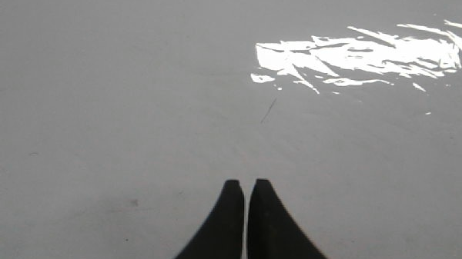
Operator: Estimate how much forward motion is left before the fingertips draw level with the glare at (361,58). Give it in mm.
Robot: 125 mm
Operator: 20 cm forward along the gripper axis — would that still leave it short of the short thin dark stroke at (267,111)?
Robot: no
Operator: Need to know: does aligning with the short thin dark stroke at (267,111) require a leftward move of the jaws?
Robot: no
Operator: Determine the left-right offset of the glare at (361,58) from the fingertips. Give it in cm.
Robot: right by 7.1 cm
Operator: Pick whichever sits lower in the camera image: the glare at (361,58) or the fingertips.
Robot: the fingertips
